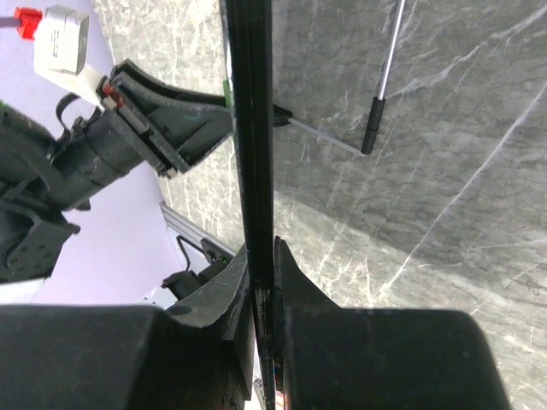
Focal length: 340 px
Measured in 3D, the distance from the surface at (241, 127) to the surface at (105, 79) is 0.289 m.
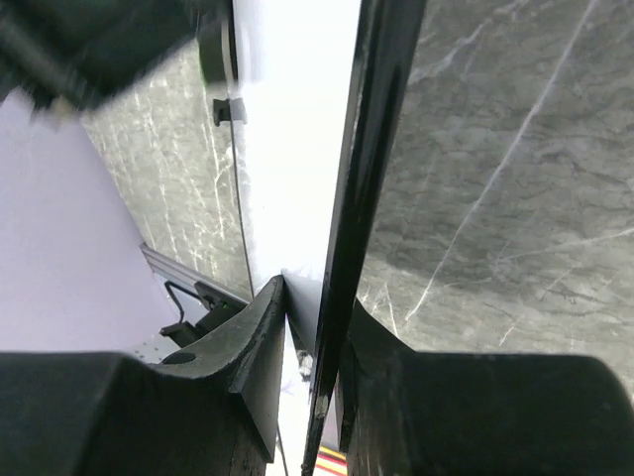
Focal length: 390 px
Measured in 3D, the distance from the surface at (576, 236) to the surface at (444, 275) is 0.112 m.
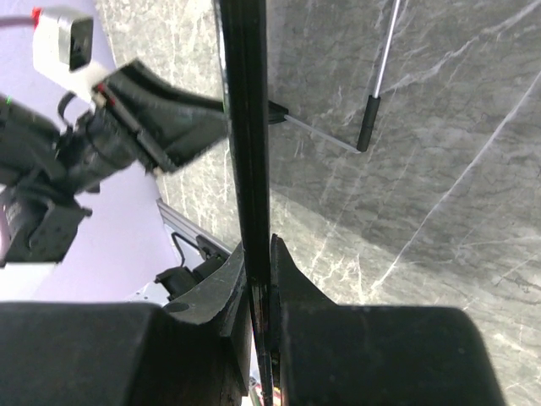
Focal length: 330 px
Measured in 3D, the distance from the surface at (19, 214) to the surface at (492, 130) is 0.413 m.
